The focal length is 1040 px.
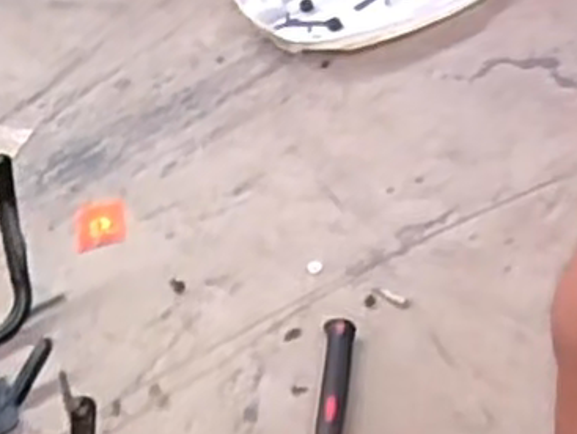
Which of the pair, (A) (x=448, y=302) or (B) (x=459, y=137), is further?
(B) (x=459, y=137)

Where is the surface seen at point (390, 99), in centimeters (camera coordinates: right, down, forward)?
(12.4, -14.2, 125.2)

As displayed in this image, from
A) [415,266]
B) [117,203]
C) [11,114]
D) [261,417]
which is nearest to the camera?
[261,417]

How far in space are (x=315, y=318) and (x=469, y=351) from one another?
14.6 cm

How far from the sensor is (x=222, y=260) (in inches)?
42.37

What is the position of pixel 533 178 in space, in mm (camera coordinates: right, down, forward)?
(263, -41, 1108)

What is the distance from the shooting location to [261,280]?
3.438ft

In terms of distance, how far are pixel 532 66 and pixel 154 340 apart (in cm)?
58.1

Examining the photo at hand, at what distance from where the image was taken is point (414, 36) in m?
1.327

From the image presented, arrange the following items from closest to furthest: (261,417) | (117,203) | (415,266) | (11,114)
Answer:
(261,417), (415,266), (117,203), (11,114)

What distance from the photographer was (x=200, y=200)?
114.6 centimetres

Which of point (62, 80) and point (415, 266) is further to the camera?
point (62, 80)

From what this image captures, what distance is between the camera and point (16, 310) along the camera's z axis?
1.007 m

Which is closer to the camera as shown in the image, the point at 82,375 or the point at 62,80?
the point at 82,375

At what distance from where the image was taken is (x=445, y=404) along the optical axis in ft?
3.017

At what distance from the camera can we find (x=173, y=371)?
37.87 inches

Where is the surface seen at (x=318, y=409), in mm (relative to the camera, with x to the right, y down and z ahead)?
(26, 165, 918)

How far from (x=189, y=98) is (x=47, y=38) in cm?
26.0

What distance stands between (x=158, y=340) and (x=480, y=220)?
0.348m

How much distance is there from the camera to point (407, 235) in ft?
3.526

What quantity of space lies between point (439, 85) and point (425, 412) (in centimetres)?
48.4

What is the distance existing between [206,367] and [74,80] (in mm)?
532

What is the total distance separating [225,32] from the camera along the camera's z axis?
1.408 metres
